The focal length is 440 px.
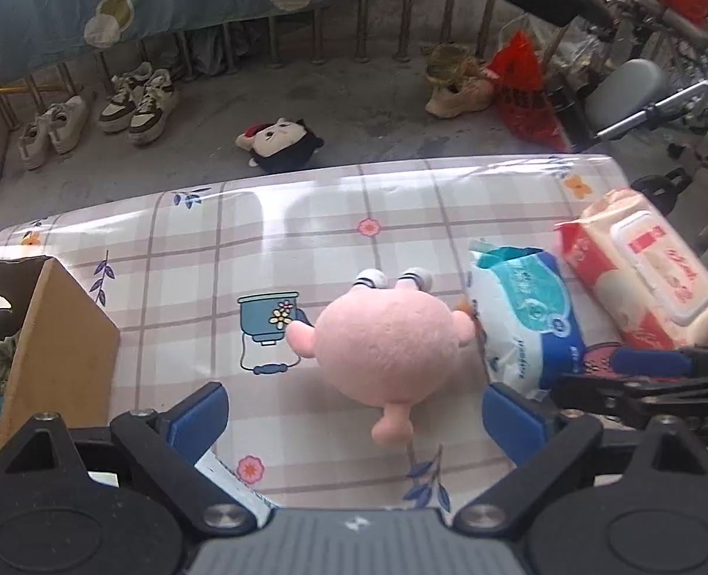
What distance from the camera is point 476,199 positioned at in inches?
17.33

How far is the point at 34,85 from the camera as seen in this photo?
1.132 meters

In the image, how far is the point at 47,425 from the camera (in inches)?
3.12

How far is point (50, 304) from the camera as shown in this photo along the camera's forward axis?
25.9 cm

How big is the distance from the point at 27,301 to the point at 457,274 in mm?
387

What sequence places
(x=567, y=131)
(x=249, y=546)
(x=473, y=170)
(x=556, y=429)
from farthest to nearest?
1. (x=567, y=131)
2. (x=473, y=170)
3. (x=556, y=429)
4. (x=249, y=546)

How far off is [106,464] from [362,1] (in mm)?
1457

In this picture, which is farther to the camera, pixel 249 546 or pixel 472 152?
pixel 472 152

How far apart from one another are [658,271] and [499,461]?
228 millimetres

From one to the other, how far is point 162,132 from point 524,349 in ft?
3.938

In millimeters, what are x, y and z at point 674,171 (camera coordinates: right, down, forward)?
(819, -297, 872)

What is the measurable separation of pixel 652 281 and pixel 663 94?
659 millimetres

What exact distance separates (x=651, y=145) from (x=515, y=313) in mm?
1369

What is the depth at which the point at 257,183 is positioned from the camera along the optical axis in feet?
1.463

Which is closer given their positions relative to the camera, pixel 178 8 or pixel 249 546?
pixel 249 546

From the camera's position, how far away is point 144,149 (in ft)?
3.634

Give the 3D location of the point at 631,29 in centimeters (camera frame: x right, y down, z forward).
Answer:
(82.8, -77.2, 94.2)

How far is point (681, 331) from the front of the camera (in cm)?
30.6

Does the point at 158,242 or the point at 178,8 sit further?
the point at 178,8

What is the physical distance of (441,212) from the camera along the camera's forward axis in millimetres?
429

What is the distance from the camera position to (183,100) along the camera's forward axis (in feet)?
4.043

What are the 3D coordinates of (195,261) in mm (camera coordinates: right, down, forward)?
(-150, -24, 396)

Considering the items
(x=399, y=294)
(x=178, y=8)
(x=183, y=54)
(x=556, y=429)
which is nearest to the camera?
(x=556, y=429)
